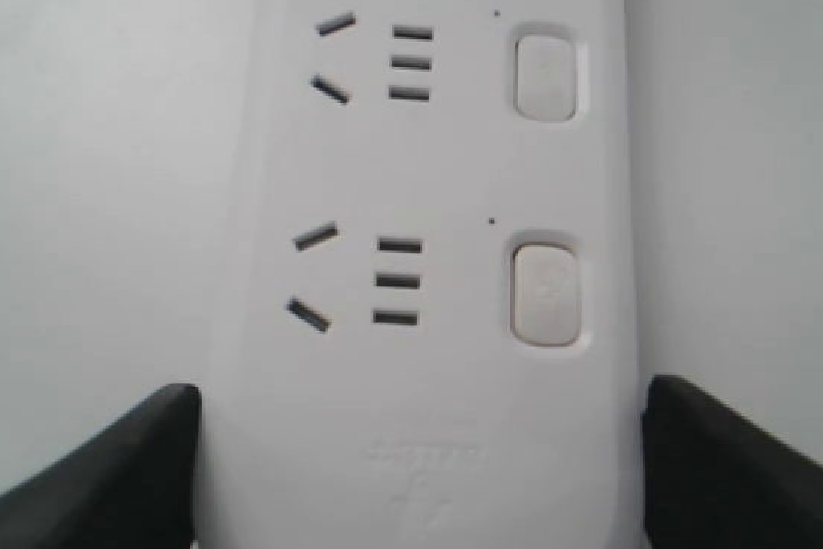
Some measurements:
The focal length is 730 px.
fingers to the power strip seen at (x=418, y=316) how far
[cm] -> Approximately 2.4 centimetres
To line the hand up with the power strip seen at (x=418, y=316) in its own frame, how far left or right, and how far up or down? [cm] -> 0.1 centimetres to the left, 2.4 centimetres up
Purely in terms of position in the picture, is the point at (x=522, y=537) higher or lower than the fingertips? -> Lower
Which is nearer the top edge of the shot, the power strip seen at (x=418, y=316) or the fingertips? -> The power strip seen at (x=418, y=316)
